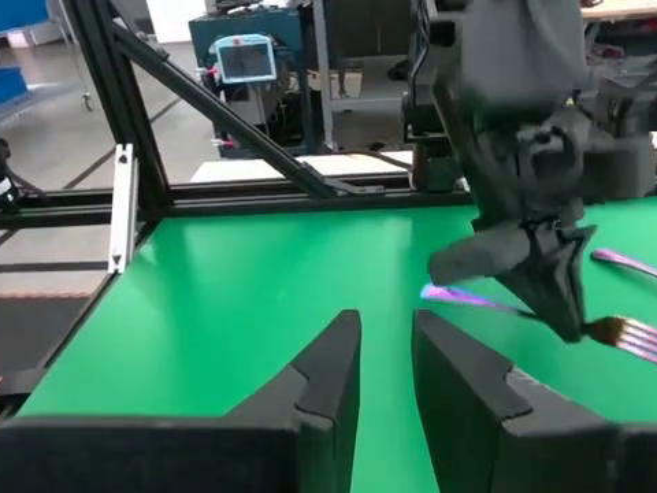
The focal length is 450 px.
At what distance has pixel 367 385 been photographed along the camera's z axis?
1.093ft

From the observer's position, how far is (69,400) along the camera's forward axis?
0.348 meters

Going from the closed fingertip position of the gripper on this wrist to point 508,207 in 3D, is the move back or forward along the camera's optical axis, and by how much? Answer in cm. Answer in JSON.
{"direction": "forward", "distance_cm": 16.4}

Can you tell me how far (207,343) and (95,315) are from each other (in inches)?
5.05

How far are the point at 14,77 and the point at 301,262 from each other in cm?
442.2

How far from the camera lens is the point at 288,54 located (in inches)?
96.78

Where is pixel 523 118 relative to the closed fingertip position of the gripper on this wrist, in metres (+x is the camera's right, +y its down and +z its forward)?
(0.094, -0.090, 0.133)

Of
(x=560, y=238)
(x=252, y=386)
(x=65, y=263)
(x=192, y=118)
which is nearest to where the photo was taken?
(x=560, y=238)

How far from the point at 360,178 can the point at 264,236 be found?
153 mm

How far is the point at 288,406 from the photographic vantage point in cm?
6.1

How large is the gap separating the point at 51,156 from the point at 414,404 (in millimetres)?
3801

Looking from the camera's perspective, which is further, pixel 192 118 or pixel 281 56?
pixel 192 118

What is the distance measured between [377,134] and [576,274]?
2621mm

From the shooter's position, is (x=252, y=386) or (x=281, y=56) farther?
(x=281, y=56)

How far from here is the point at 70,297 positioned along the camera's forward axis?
1867 mm

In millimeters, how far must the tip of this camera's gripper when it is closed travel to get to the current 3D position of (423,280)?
332

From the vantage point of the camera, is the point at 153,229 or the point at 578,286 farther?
the point at 153,229

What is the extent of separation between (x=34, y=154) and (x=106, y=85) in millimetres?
3594

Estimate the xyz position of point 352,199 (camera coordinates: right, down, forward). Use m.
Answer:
(0.030, -0.059, 0.554)

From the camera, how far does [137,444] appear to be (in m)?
0.036

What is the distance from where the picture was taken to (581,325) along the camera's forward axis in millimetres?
294

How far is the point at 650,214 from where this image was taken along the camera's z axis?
0.486 metres

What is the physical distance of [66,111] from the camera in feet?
14.242

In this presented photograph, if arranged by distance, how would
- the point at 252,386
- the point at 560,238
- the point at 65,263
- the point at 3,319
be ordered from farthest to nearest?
1. the point at 65,263
2. the point at 3,319
3. the point at 252,386
4. the point at 560,238

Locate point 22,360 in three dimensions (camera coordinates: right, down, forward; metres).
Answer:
(-1.075, 0.402, 1.581)

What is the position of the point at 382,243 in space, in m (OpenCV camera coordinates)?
(0.060, -0.004, 0.489)

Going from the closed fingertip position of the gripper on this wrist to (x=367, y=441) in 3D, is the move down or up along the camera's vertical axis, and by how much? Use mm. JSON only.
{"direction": "down", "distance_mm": 112}
